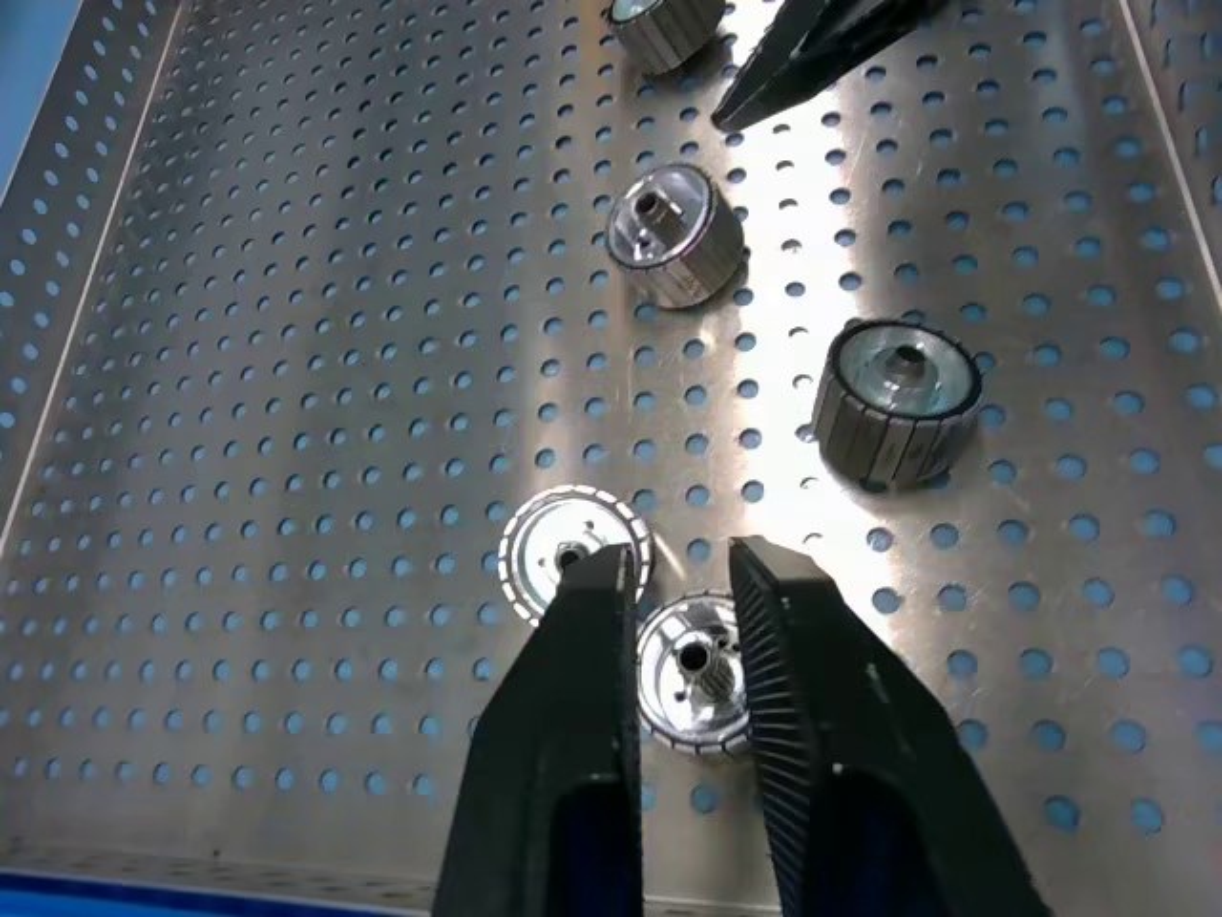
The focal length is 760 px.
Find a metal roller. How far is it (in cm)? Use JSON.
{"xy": [898, 405], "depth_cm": 17.4}
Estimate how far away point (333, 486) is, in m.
0.264
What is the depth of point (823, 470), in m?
0.200
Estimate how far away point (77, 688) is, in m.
0.268
